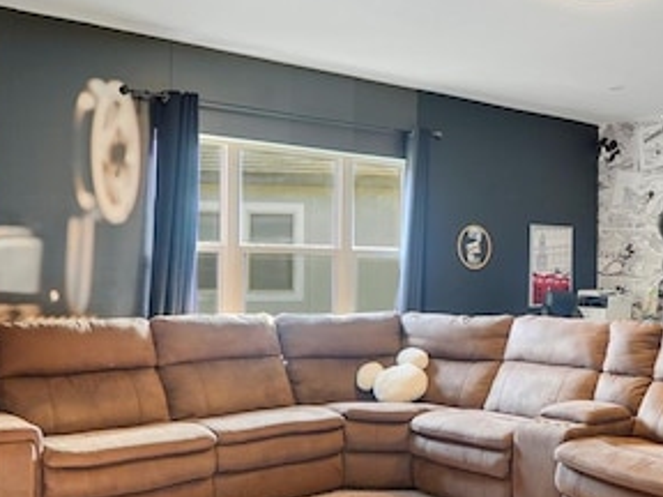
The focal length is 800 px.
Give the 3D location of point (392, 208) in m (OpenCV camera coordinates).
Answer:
(0.51, -0.32, 6.46)

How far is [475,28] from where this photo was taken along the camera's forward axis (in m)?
4.75

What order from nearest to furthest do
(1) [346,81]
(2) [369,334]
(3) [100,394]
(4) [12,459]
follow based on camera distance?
(4) [12,459], (3) [100,394], (2) [369,334], (1) [346,81]

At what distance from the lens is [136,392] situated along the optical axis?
175 inches

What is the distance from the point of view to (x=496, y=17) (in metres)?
4.50

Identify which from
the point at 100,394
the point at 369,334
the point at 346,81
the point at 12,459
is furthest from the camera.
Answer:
the point at 346,81

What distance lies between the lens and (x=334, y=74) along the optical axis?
19.9 ft

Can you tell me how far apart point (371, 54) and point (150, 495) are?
10.2 feet

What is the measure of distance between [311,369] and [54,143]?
6.52 feet

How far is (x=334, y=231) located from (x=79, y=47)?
2.13m

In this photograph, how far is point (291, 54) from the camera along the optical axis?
563 centimetres

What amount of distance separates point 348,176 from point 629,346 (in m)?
2.89

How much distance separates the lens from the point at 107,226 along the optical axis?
205 inches

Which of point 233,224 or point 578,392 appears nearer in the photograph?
point 578,392

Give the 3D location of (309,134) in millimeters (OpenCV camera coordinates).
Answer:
(-133, -828, 5981)

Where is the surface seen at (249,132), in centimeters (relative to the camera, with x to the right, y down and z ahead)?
(-53, -80, 572)

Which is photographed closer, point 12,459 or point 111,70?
point 12,459

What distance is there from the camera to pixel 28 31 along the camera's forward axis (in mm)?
4984

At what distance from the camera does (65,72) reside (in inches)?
200

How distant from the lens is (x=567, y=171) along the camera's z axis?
290 inches

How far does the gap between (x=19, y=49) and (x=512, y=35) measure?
111 inches

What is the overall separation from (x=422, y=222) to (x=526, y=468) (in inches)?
113

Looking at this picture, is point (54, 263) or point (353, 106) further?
point (353, 106)
